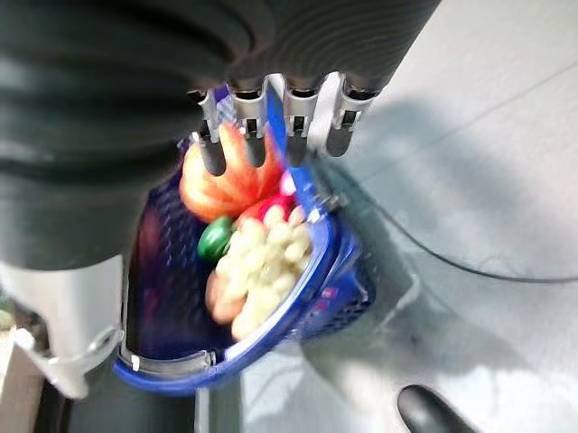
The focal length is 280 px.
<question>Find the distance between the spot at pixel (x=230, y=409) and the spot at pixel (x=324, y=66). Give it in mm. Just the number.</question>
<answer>751</answer>
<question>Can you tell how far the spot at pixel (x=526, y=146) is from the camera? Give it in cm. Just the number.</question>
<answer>54.1</answer>
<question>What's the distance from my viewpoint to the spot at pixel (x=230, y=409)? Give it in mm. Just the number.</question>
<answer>663</answer>
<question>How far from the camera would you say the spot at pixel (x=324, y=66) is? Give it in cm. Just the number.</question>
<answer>8.2</answer>
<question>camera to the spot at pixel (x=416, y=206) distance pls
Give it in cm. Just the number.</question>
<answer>59.9</answer>
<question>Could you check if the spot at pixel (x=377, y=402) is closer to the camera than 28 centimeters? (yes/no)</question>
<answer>No</answer>
